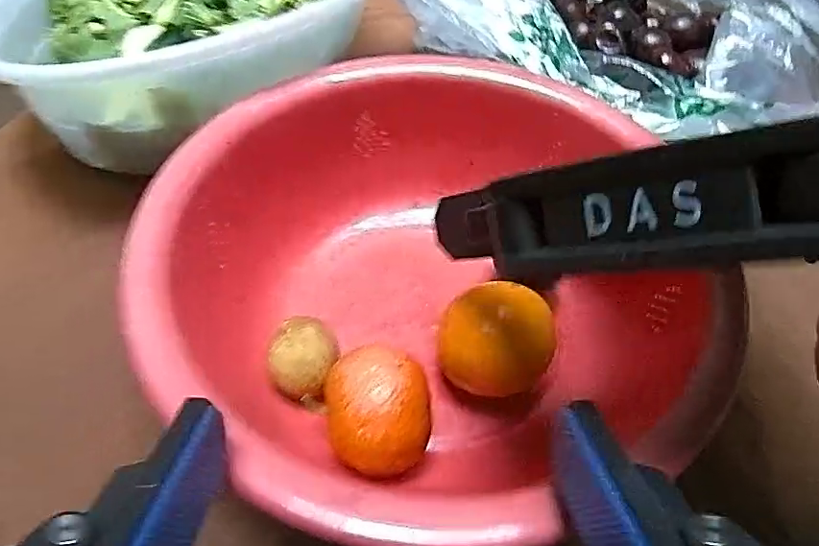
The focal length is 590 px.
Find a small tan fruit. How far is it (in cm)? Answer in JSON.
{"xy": [301, 356], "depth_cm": 21.1}
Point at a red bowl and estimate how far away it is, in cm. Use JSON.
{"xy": [252, 179], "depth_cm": 24.4}
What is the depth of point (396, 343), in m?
0.242
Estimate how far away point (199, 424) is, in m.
0.110
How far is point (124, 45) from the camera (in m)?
0.301
